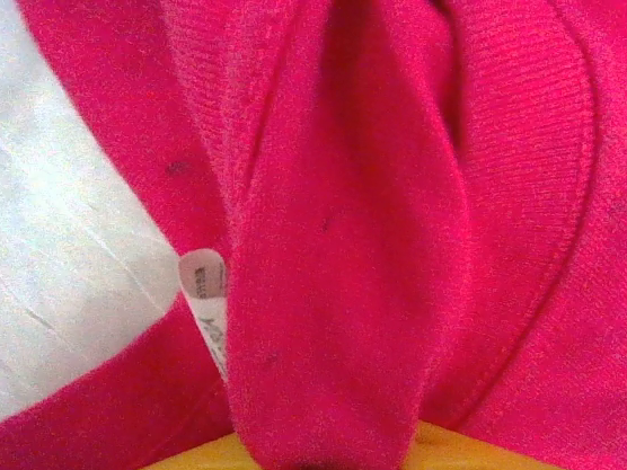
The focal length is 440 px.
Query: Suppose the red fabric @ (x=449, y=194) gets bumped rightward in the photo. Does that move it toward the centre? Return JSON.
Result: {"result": "no"}
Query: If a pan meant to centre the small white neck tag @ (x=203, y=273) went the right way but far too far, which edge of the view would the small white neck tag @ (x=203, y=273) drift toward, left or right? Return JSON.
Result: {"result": "right"}
